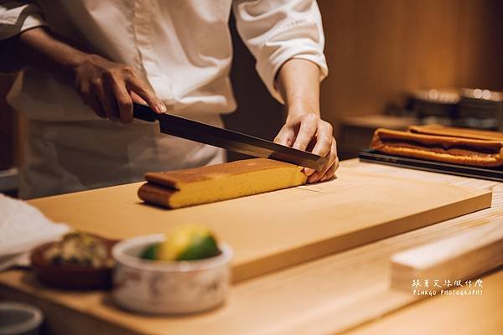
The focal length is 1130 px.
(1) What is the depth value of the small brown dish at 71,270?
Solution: 3.7 feet
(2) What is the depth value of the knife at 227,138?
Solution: 5.1 feet
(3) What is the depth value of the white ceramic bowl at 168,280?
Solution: 3.6 feet
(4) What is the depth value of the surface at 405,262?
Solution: 4.0 feet
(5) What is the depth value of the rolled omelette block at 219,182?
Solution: 4.8 feet
